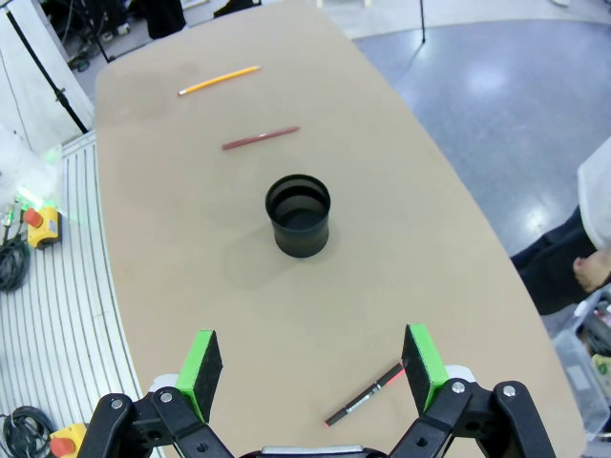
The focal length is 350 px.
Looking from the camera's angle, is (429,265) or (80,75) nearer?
(429,265)

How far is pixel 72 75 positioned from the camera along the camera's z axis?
1518mm

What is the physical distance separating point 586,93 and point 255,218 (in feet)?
9.76

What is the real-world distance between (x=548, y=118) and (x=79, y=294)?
8.523 feet

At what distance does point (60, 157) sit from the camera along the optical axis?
0.78 m

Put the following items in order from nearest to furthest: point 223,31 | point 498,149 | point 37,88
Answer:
point 223,31 < point 37,88 < point 498,149

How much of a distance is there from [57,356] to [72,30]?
3294 millimetres

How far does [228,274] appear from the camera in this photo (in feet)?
1.65

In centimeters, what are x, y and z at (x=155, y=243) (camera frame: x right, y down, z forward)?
(-24.3, 1.1, 52.7)

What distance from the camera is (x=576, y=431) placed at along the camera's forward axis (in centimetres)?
37.0

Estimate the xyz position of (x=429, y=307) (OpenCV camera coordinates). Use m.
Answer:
(0.178, 0.102, 0.472)

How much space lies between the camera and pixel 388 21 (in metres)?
2.21

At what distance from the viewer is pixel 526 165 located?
1.68m

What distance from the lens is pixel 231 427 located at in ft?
1.37

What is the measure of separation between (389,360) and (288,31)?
0.74 meters

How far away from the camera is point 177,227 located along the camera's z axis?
536 millimetres

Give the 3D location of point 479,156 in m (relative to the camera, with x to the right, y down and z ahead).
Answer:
(0.954, -0.440, 1.702)

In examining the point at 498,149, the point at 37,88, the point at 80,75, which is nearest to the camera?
the point at 37,88

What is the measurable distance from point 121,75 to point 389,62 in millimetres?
1809

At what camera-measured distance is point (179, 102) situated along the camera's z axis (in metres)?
0.65

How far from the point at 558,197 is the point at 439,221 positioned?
1632 millimetres

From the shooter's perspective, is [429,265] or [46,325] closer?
[429,265]

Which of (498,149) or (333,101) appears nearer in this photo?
(333,101)
